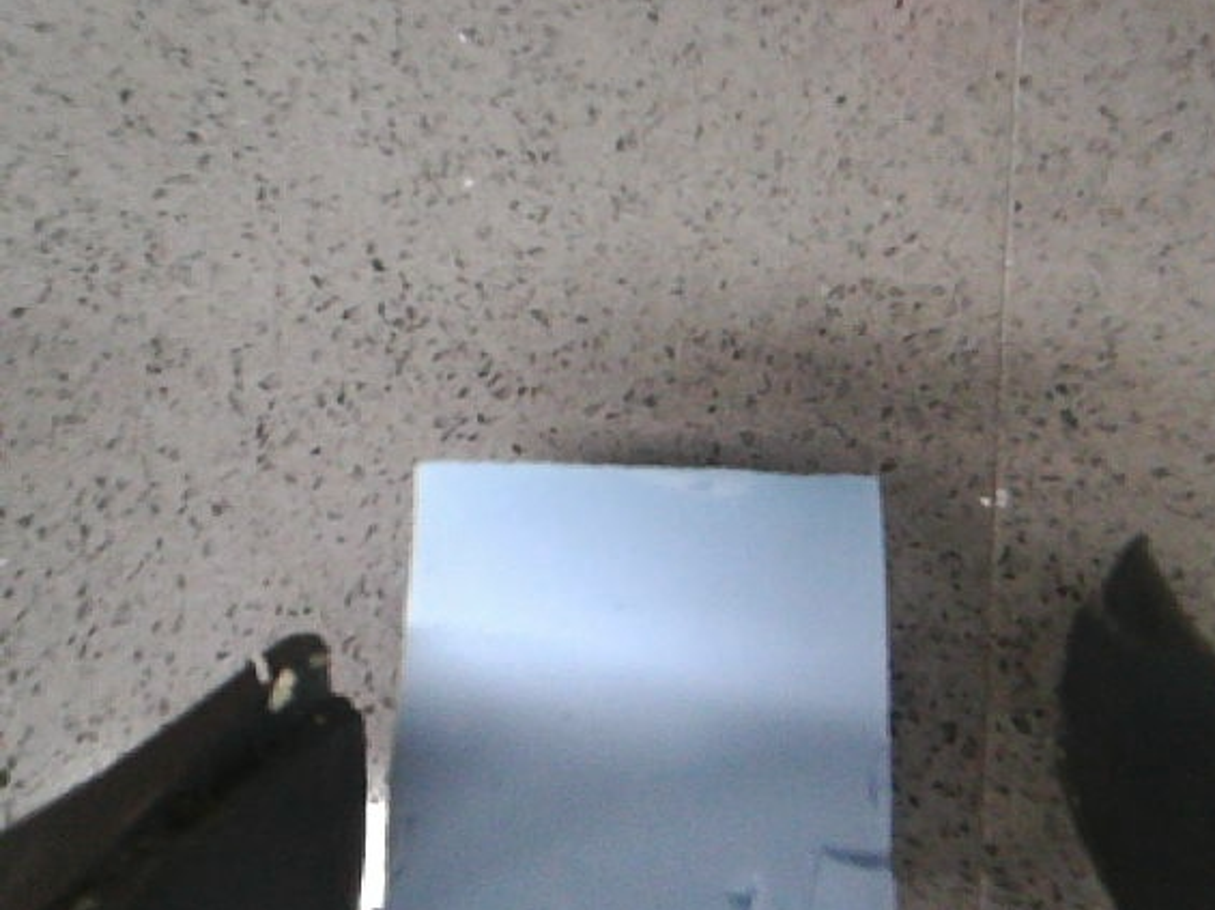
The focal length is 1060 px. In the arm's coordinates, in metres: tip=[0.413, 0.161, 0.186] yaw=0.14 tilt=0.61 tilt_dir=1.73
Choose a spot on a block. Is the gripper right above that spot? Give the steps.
Block: at (648, 700)
Where the gripper would land: (709, 702)
Gap right in the picture ~ -0.007 m
Gap up in the picture ~ 0.001 m
Picture right, in the arm's axes = (cos(yaw), sin(yaw)) = (cos(0.14), sin(0.14)) = (0.990, 0.140)
Picture up, in the arm's axes = (-sin(yaw), cos(yaw)) = (-0.140, 0.990)
Move = gap right * picture right + gap up * picture up = -0.007 * (0.990, 0.140) + 0.001 * (-0.140, 0.990) = (-0.007, 0.000) m
Goal = tip + move = (0.413, 0.161) + (-0.007, 0.000) = (0.406, 0.161) m
Length of the move = sqrt((-0.007)**2 + 0.000**2) = 0.007 m
Lined up (within 0.02 m)? 0.007 < 0.02, so yes
